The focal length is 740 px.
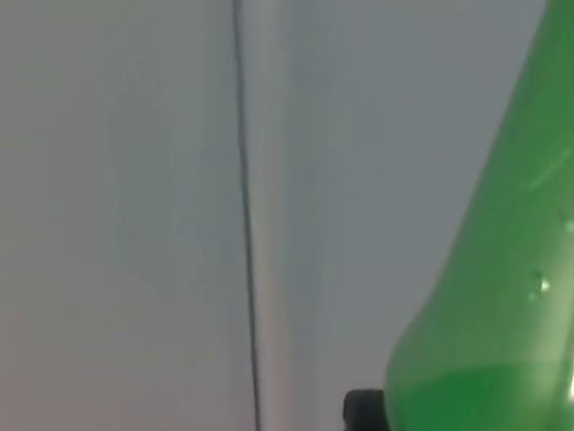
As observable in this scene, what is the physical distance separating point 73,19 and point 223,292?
12.6 cm

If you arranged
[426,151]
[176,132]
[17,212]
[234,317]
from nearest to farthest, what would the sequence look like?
[17,212] < [176,132] < [234,317] < [426,151]

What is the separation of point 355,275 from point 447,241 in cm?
5.2

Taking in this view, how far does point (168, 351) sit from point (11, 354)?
64mm

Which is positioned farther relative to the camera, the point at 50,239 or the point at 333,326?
the point at 333,326

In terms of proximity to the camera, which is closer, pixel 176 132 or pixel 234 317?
pixel 176 132

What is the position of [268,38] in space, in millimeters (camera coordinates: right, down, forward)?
(-8, -71, 300)

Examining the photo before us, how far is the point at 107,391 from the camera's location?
0.31 metres

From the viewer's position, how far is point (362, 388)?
370 mm

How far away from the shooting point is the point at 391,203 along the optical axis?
350 mm

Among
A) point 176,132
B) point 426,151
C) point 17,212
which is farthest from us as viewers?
point 426,151

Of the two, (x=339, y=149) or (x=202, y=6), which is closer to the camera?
(x=202, y=6)

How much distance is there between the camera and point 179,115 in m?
0.29

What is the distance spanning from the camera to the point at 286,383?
1.142 ft

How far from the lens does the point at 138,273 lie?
300 millimetres

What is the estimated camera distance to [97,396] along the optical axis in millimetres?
305

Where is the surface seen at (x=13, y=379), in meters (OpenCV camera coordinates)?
(-0.107, 0.064, 0.287)

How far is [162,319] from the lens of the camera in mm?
310

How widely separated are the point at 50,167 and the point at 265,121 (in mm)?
89

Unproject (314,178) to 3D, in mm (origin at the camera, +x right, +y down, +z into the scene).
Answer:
(12, -16, 327)

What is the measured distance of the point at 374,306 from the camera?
36.1 cm

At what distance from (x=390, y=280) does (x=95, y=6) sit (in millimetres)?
185

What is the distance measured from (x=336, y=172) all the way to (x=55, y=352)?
0.14m
